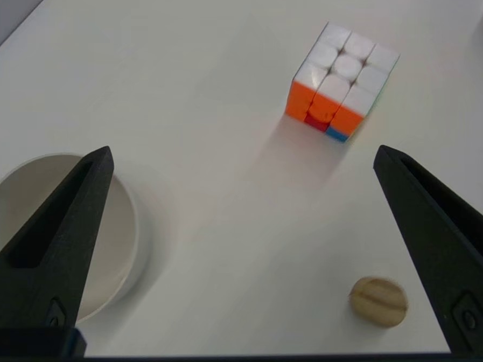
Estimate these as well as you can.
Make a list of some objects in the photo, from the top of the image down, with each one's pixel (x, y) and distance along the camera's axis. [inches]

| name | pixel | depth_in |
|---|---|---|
| rubik's cube | [342, 76] | 9.4 |
| small wooden knob | [382, 302] | 9.2 |

